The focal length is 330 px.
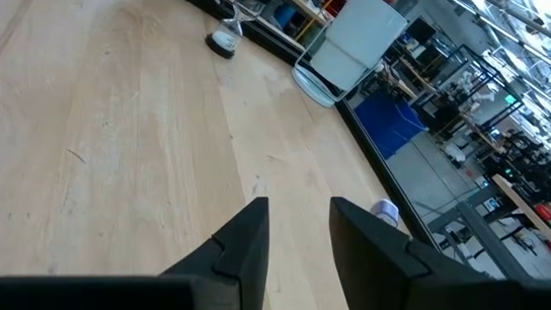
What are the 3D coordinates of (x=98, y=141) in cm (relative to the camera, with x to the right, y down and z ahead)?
(-12.0, -0.9, 21.9)

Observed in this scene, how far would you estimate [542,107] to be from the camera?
4.571m

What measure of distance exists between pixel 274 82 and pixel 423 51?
4994 millimetres

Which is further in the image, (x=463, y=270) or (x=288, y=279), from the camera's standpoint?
(x=288, y=279)

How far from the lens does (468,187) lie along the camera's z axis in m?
4.810

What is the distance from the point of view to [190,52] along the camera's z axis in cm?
40.2

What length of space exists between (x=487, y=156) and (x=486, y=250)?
3.156 m

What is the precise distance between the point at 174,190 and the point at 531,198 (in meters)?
2.808

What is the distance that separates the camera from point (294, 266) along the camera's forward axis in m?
0.267

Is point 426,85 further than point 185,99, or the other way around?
point 426,85

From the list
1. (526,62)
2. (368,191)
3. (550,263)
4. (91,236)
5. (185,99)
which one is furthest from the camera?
(526,62)

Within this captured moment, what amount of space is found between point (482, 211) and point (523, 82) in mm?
3096

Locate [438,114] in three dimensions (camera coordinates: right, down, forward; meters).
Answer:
(2.577, -0.635, 5.263)

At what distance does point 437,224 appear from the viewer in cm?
256.8

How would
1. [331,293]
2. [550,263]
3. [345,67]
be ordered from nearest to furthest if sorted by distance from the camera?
[331,293]
[345,67]
[550,263]

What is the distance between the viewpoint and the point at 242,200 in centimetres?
27.9

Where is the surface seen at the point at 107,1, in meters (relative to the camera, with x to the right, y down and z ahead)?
(-0.183, -0.168, 0.351)

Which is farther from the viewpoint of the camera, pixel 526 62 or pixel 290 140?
pixel 526 62

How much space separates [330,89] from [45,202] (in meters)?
0.533

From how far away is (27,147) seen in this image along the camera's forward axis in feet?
0.601

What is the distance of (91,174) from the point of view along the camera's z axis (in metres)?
0.200

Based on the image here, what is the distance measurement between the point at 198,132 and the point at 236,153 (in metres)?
0.043

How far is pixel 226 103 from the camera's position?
37.3 cm
